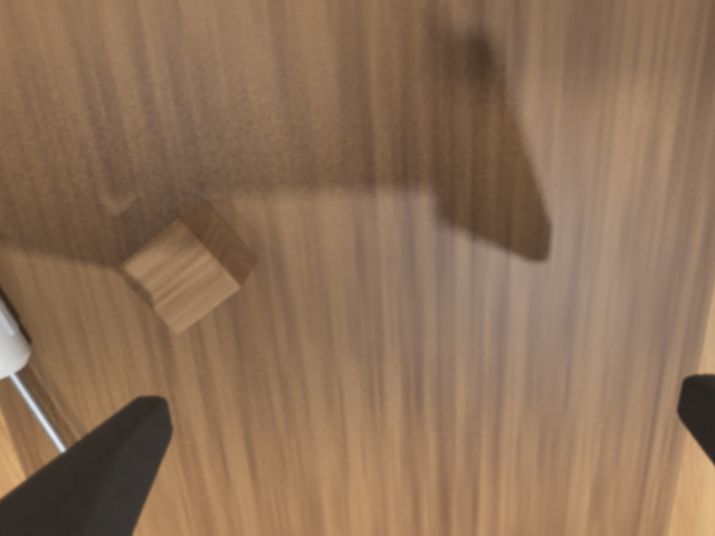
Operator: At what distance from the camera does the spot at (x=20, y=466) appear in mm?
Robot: 170
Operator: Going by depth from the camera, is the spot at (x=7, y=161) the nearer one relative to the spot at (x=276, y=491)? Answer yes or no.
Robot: yes
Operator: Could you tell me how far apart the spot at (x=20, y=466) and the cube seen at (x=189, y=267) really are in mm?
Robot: 114
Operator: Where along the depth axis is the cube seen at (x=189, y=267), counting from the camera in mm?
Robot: 118
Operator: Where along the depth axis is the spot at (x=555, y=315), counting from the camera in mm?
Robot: 143
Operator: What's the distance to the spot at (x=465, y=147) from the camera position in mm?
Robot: 128
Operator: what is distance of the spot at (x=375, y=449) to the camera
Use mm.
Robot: 161
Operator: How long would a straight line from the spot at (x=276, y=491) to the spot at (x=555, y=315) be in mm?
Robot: 108
